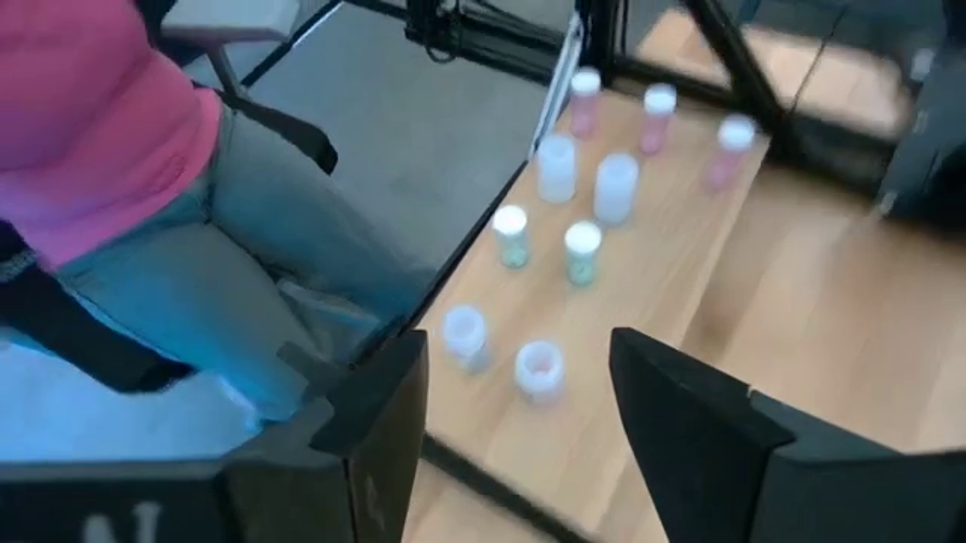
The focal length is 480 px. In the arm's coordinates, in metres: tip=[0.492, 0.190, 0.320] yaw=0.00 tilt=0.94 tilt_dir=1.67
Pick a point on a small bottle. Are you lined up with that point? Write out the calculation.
Small bottle: at (661, 95)
Going straight down, the gripper lands at: (554, 505)
Error right in the picture ≈ 0.121 m
Error up in the picture ≈ 0.317 m
Picture right, in the arm's axes = (cos(yaw), sin(yaw)) = (cos(0.00), sin(0.00)) = (1.000, 0.000)
Picture up, in the arm's axes = (-sin(yaw), cos(yaw)) = (0.000, 1.000)
Move = error right × picture right + error up × picture up = 0.121 × (1.000, 0.000) + 0.317 × (0.000, 1.000) = (0.121, 0.317) m
New position = tip + move = (0.492, 0.190) + (0.121, 0.317) = (0.613, 0.507) m
Length of the move = √(0.121² + 0.317²) = 0.339 m
Lined up (within 0.02 m)? 0.339 ≥ 0.02, so no
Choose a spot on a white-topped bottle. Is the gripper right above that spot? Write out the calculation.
White-topped bottle: at (559, 150)
Going straight down, the gripper lands at: (554, 505)
Error right in the picture ≈ 0.027 m
Error up in the picture ≈ 0.272 m
Picture right, in the arm's axes = (cos(yaw), sin(yaw)) = (cos(0.00), sin(0.00)) = (1.000, 0.000)
Picture up, in the arm's axes = (-sin(yaw), cos(yaw)) = (0.000, 1.000)
Move = error right × picture right + error up × picture up = 0.027 × (1.000, 0.000) + 0.272 × (0.000, 1.000) = (0.027, 0.272) m
New position = tip + move = (0.492, 0.190) + (0.027, 0.272) = (0.519, 0.462) m
Length of the move = √(0.027² + 0.272²) = 0.273 m
Lined up (within 0.02 m)? 0.273 ≥ 0.02, so no
